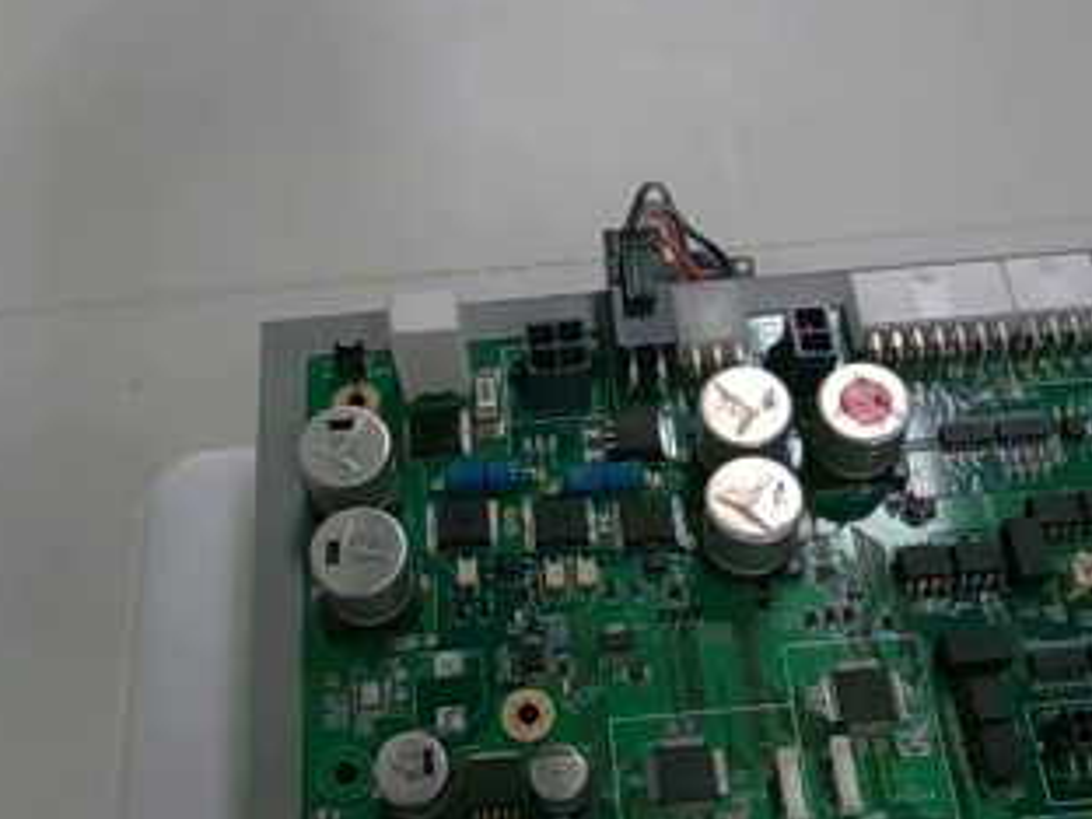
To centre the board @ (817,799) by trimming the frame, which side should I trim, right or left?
Left.

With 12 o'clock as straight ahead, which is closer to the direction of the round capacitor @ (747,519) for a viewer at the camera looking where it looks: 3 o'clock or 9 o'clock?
3 o'clock.

